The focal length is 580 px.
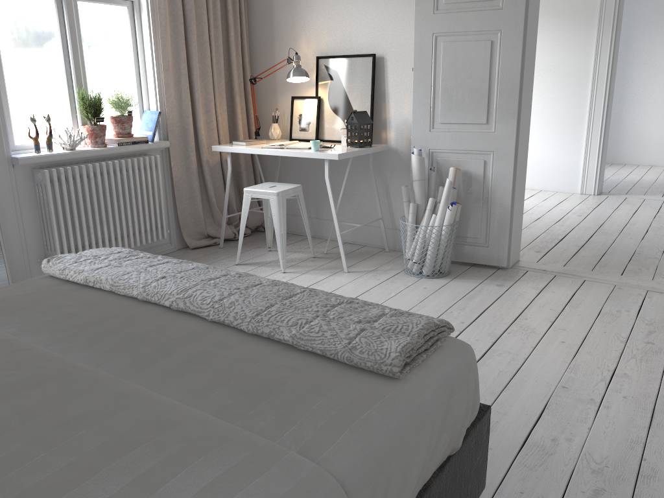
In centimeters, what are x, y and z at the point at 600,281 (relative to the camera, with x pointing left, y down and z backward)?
(-165, 21, -354)

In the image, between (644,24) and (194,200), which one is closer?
(194,200)

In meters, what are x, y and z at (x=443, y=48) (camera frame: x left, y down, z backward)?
(-0.69, -1.24, -3.59)

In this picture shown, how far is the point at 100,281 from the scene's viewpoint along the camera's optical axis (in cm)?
186

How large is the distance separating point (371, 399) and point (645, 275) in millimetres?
3059

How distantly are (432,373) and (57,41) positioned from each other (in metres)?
3.27

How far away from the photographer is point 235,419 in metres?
1.16

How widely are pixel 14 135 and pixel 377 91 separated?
233 centimetres

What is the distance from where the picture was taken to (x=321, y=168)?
4478mm

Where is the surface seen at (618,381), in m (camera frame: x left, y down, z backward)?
(-1.17, 0.55, -2.36)

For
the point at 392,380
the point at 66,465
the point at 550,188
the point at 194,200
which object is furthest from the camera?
the point at 550,188

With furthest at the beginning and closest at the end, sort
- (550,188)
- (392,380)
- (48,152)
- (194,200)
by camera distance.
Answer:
(550,188)
(194,200)
(48,152)
(392,380)

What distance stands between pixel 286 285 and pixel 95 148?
242cm

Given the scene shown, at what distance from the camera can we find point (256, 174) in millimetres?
4724

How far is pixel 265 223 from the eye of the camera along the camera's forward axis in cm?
419

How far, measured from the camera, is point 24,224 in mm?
3385

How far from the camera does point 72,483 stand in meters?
0.91

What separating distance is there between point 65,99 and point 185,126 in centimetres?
81

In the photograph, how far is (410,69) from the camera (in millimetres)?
3879

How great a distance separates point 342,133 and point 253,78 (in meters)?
0.84

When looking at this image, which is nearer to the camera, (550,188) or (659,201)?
(659,201)

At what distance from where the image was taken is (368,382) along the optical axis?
4.28 feet

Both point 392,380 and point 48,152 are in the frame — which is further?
point 48,152
